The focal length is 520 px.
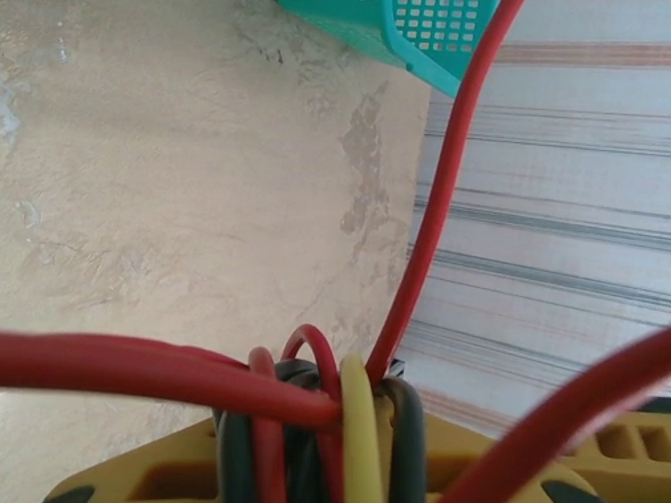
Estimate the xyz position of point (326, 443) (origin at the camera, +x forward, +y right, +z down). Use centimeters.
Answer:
(6.6, -0.1, 2.4)

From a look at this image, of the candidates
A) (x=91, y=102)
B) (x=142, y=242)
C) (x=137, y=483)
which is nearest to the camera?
(x=137, y=483)

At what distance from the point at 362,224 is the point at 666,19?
454mm

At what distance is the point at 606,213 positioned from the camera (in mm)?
688

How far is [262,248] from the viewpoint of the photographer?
16.36 inches

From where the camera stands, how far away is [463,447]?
0.242ft

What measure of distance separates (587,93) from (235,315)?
55.6cm

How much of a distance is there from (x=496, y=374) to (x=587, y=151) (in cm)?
33.6

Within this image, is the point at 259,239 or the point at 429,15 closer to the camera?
the point at 259,239

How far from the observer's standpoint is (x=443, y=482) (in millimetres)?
74

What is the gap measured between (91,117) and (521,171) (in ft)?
2.00

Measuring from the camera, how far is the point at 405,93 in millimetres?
621

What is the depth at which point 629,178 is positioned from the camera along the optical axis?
673 mm

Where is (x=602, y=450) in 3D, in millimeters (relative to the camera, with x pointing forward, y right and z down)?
(154, 77, 57)

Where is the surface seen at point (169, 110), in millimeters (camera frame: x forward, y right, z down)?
(299, -98, -84)

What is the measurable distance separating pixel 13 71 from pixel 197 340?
21.1cm

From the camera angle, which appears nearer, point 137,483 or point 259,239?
point 137,483

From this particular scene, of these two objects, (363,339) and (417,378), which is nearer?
(363,339)

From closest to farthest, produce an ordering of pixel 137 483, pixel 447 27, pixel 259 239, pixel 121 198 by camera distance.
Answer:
1. pixel 137 483
2. pixel 121 198
3. pixel 259 239
4. pixel 447 27

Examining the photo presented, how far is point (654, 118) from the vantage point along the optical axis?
654mm

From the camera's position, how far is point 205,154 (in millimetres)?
334

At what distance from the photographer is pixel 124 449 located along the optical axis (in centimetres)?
32.2

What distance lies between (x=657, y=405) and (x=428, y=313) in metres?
0.65
